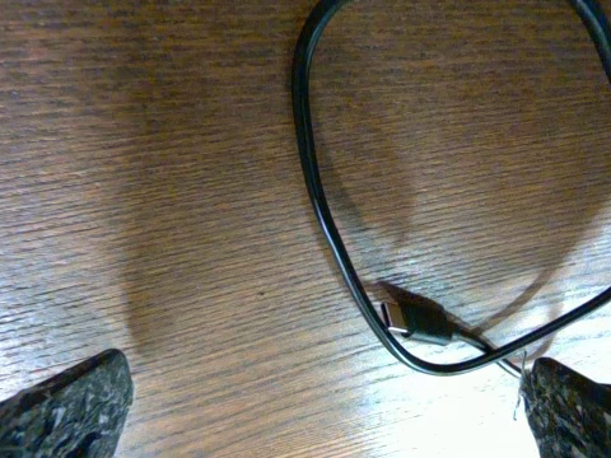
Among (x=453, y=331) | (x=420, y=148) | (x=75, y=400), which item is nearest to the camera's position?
(x=75, y=400)

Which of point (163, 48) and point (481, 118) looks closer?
point (163, 48)

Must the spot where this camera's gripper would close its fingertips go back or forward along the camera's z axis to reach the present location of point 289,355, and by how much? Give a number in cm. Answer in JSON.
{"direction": "forward", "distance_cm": 2.3}

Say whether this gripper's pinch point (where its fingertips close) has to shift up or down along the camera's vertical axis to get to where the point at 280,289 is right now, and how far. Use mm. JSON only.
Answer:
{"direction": "up", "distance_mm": 18}

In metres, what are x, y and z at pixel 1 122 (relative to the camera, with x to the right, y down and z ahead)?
(-0.055, -0.019, 0.079)

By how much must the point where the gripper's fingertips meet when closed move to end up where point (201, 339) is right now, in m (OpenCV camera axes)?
(-0.033, -0.005, 0.014)

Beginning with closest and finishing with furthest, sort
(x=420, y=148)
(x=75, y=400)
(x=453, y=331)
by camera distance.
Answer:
(x=75, y=400) < (x=420, y=148) < (x=453, y=331)

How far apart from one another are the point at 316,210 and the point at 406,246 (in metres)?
0.029

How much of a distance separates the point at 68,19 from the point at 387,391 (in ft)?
0.418

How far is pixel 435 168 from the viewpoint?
102 millimetres

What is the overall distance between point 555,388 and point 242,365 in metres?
0.077

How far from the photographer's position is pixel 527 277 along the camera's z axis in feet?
0.415

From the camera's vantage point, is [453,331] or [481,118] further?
[453,331]

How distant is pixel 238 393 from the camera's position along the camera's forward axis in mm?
120

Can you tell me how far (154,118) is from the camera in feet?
0.274

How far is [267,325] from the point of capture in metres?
0.111

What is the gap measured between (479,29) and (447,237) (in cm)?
5.2

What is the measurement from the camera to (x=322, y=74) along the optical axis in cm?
8.7

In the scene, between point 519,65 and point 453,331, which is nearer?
point 519,65

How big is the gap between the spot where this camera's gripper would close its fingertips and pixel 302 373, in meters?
0.029

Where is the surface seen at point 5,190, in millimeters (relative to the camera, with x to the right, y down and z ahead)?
(-57, -7, 83)

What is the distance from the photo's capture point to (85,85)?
0.079m

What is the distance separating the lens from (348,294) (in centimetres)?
11.3

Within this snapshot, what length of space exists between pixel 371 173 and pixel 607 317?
0.118 meters

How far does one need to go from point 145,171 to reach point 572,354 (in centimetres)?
16.1

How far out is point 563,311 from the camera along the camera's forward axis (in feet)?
0.453

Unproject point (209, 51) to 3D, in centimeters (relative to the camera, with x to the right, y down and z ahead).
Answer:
(-1.8, -3.4, 8.0)
